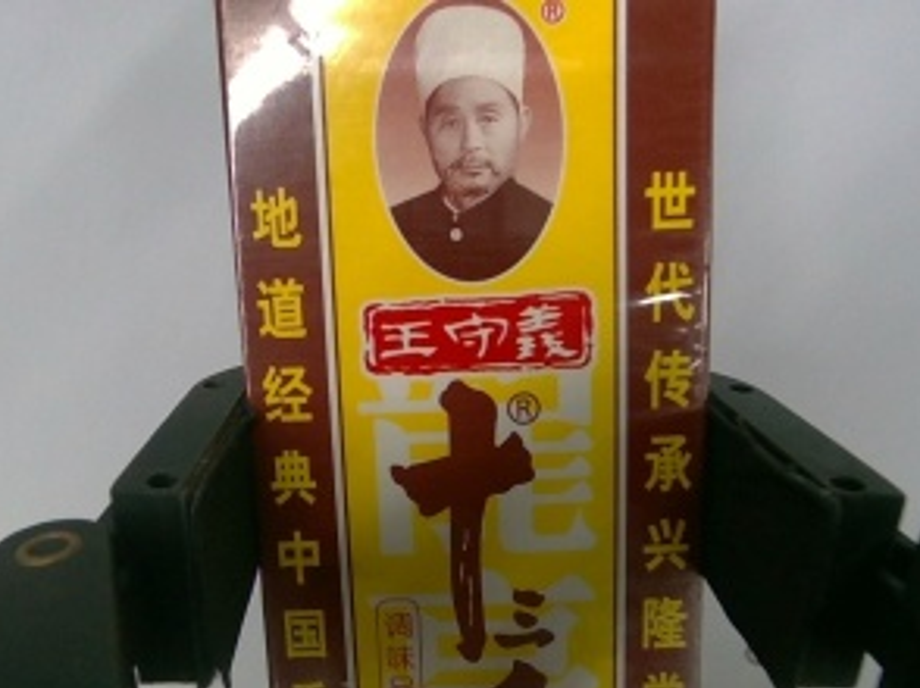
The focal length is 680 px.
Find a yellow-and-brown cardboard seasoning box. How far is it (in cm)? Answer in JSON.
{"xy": [467, 139], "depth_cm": 7.2}
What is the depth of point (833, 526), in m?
0.062
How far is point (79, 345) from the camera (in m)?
0.153
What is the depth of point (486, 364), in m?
0.075
